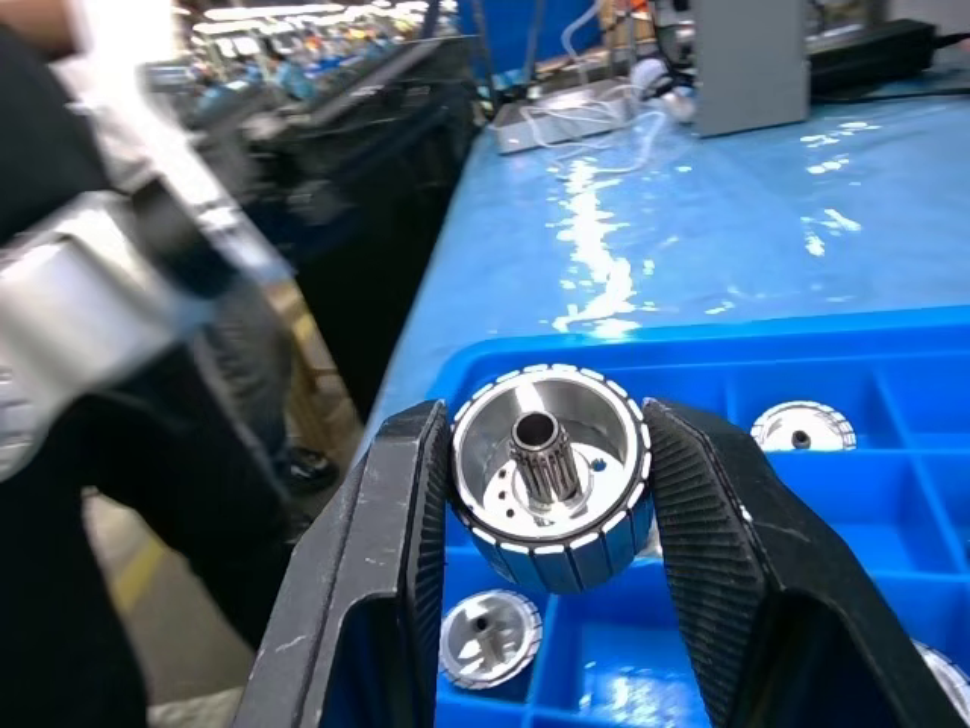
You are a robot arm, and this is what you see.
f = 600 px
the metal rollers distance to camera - 88 mm.
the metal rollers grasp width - 29 mm.
